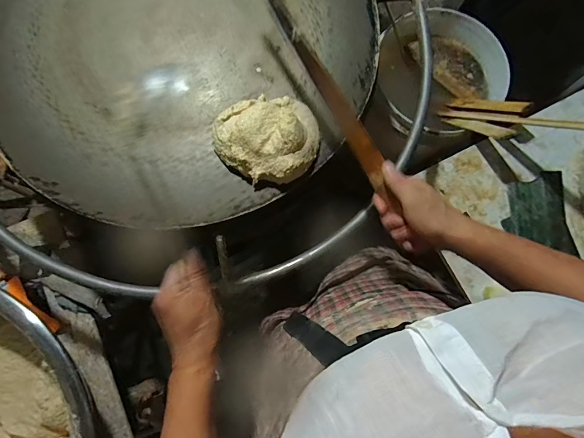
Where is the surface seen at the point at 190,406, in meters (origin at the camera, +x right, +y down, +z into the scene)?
(-0.098, 0.180, 0.335)

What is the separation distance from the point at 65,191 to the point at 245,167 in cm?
26.4

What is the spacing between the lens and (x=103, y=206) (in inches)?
19.25

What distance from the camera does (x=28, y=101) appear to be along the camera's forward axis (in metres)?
0.512

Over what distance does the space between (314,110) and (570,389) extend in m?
0.434

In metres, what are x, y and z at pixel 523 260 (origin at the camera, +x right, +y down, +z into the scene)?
(0.232, 0.042, 0.379)

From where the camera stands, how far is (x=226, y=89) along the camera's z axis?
0.537m

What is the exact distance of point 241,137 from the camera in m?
0.479

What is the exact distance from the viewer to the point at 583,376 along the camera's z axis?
0.200 metres

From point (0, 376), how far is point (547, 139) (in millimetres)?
1107

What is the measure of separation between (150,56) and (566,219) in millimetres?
817

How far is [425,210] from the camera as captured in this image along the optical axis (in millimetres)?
416

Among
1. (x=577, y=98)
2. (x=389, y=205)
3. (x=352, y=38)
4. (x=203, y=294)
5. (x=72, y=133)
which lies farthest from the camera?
(x=577, y=98)

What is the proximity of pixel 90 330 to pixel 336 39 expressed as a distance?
67.8 centimetres

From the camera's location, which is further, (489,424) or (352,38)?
(352,38)

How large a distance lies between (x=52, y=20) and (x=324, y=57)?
437 millimetres

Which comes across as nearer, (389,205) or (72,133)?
(389,205)

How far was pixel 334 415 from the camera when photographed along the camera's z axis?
20.7 cm

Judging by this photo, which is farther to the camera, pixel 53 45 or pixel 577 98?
pixel 577 98

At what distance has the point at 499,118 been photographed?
710 millimetres

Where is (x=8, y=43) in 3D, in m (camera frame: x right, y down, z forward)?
(-0.449, -0.277, 0.530)

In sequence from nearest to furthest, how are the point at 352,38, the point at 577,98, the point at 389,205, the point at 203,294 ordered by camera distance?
the point at 203,294
the point at 389,205
the point at 352,38
the point at 577,98

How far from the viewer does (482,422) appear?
0.186 m
